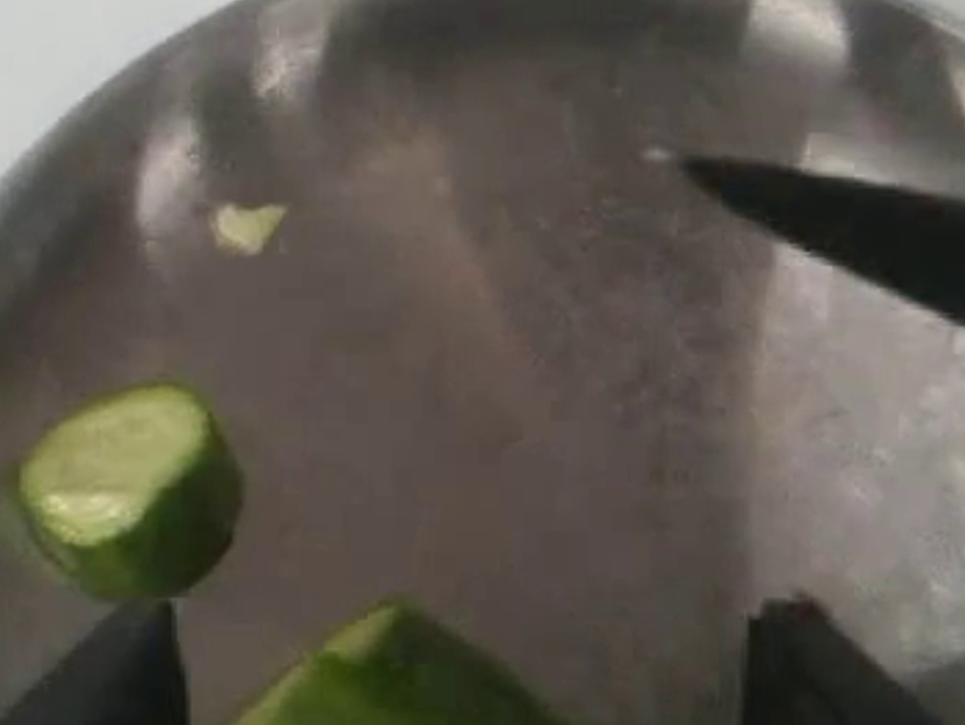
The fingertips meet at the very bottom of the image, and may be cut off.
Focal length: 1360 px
To grasp the small cut slice, the jaws have to slide left.
The camera's distance to the small cut slice comes out to 6.8 inches.
